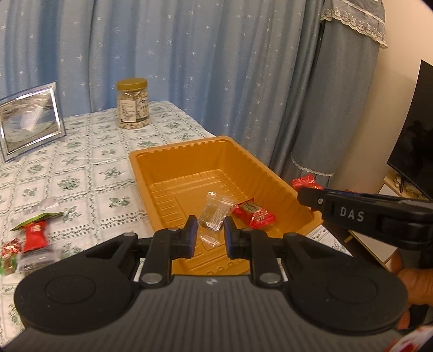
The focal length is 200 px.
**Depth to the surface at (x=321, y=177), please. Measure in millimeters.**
Maybe 1268 mm.

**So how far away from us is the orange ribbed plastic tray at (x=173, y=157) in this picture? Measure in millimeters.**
Its depth is about 383 mm.

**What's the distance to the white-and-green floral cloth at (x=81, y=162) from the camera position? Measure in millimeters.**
The depth is 403 mm.

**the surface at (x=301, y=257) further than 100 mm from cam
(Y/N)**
N.

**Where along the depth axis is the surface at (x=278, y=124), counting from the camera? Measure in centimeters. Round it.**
Roughly 128 cm.

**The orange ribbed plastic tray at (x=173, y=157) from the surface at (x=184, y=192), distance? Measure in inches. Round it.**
About 3 in, straight-line.

